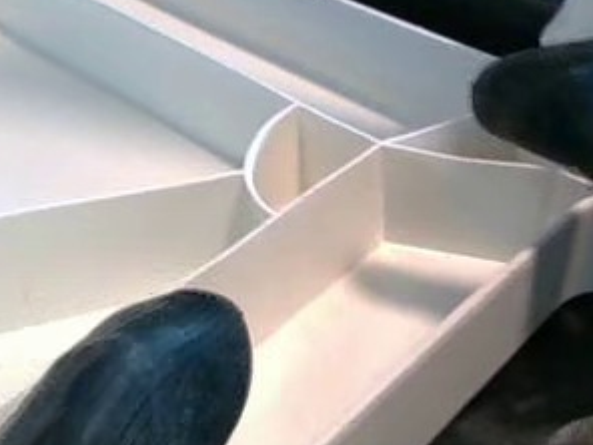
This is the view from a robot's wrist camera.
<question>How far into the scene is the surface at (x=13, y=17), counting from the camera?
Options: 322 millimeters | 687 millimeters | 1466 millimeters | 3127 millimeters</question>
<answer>322 millimeters</answer>
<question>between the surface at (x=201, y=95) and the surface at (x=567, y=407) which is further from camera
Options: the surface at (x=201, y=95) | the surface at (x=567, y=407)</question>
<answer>the surface at (x=201, y=95)</answer>
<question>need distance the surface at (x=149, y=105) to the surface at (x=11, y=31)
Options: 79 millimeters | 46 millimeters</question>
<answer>79 millimeters</answer>
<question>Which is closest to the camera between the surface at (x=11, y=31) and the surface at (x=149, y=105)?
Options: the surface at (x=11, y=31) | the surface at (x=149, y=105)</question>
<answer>the surface at (x=149, y=105)</answer>
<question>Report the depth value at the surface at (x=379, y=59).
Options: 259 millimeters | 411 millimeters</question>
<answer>259 millimeters</answer>
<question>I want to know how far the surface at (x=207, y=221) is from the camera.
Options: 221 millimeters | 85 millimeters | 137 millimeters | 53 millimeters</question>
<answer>221 millimeters</answer>
